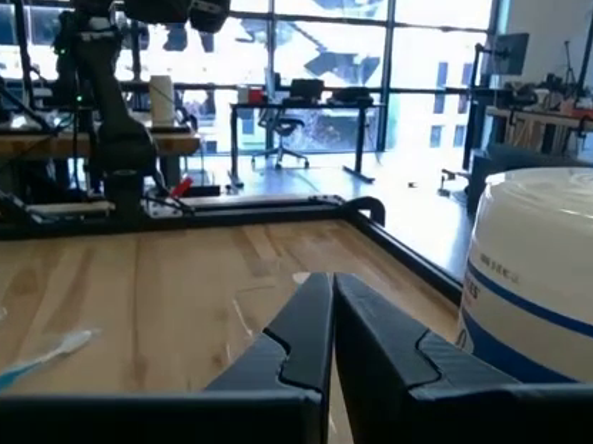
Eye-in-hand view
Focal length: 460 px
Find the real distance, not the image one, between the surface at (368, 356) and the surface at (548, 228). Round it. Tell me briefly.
It's about 10 centimeters.

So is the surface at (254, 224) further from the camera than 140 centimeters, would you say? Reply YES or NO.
NO

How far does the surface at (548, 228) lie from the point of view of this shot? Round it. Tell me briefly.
The depth is 14 centimeters.

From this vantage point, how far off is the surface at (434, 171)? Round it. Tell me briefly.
It's 469 centimeters away.

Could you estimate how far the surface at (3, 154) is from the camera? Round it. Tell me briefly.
Estimated at 152 centimeters.

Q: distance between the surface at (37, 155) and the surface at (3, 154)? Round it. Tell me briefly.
My estimate is 10 centimeters.

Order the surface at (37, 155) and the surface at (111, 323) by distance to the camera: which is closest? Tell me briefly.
Pretty sure it's the surface at (111, 323).

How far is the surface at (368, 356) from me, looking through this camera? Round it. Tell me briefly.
I'd estimate 8 centimeters.

